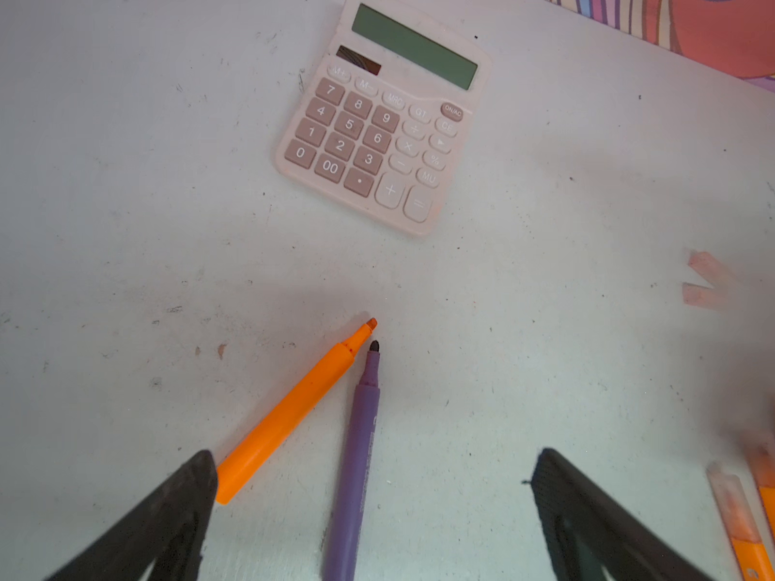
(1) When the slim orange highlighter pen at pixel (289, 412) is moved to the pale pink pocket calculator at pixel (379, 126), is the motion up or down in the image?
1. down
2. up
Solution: 2. up
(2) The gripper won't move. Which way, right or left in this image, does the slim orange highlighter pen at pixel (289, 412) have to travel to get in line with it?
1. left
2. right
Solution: 2. right
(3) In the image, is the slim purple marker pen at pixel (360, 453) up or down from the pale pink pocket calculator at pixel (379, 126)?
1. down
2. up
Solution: 1. down
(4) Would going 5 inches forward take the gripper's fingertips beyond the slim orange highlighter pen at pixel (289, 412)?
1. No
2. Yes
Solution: 2. Yes
